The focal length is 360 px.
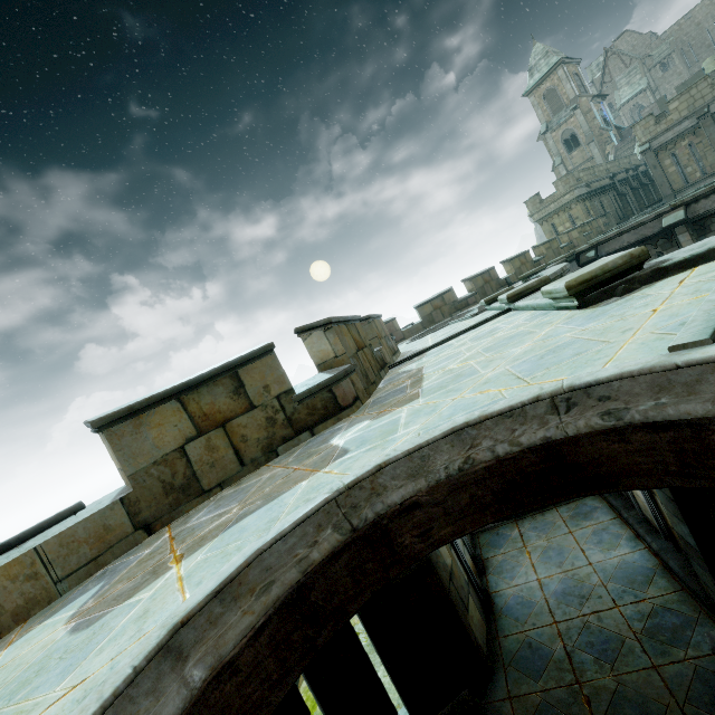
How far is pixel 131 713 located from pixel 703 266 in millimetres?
5236

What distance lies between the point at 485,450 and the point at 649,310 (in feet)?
6.59

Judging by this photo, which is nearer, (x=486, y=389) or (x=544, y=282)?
(x=486, y=389)

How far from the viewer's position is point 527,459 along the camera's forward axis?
7.30 feet

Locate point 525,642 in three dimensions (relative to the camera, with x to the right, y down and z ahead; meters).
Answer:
(2.62, 4.45, 5.57)

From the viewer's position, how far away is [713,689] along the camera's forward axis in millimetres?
4055

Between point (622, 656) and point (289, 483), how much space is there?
527 centimetres

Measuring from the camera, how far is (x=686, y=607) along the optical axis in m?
4.97

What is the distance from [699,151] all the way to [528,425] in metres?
34.2

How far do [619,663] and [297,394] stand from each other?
5.56 metres

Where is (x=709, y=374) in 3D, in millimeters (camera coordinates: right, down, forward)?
(1631, 80, 1654)

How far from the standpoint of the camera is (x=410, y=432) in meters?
2.94

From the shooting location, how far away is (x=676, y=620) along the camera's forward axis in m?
4.88

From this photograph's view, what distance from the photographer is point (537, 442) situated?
2145 millimetres

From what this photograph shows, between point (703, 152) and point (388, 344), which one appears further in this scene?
point (703, 152)

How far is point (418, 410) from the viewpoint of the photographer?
3.51 m

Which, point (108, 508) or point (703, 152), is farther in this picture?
point (703, 152)

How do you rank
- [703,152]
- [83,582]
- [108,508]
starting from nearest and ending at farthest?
[83,582] < [108,508] < [703,152]

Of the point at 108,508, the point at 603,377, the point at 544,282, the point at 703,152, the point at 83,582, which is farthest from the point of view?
the point at 703,152

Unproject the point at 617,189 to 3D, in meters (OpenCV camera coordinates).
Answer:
(24.43, -15.81, 33.62)

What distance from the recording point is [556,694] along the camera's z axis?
473cm

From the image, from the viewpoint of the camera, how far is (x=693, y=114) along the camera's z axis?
23.5 metres

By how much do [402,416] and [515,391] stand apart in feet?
4.09
